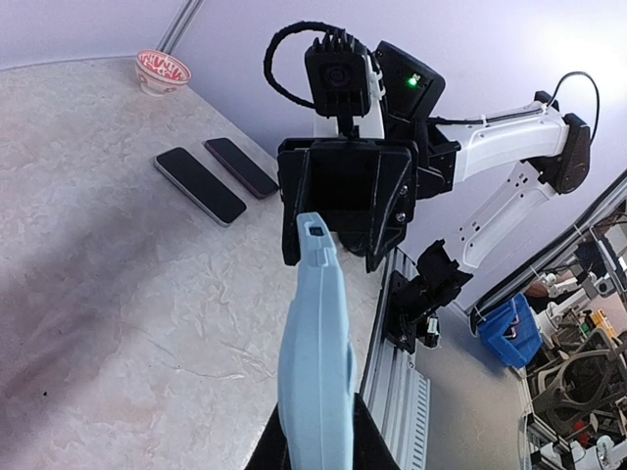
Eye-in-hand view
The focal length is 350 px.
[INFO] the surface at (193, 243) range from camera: 404 millimeters.
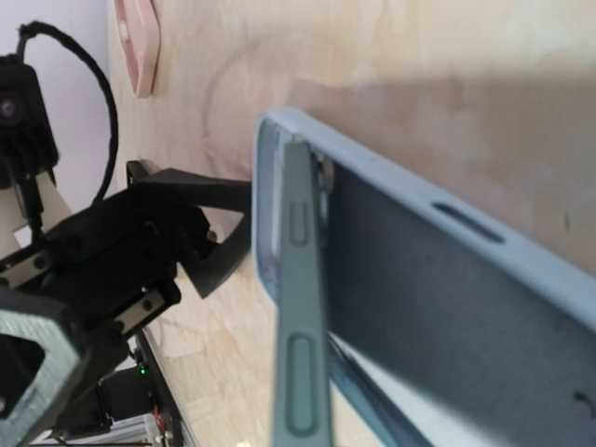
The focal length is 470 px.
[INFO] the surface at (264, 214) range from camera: 188 millimeters.
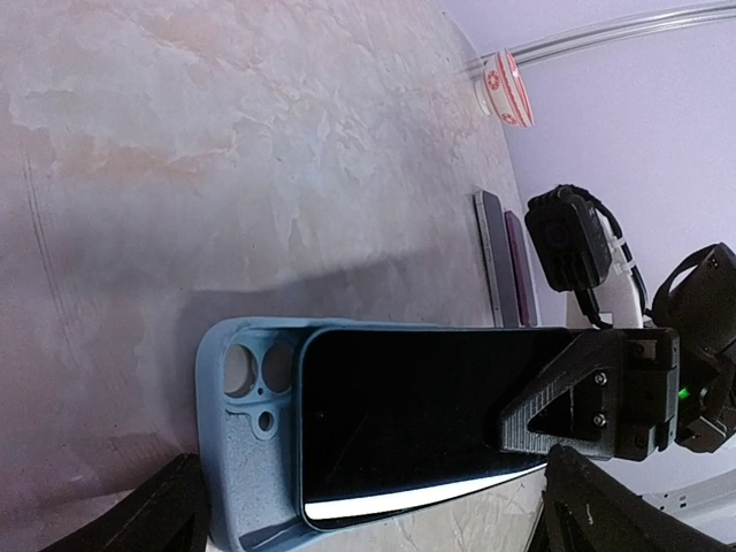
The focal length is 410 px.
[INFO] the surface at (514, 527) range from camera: 352 millimeters.
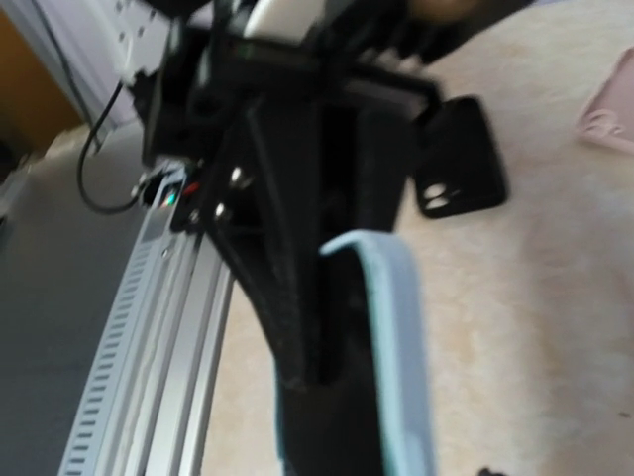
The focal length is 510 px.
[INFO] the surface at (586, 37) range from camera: 493 millimeters.
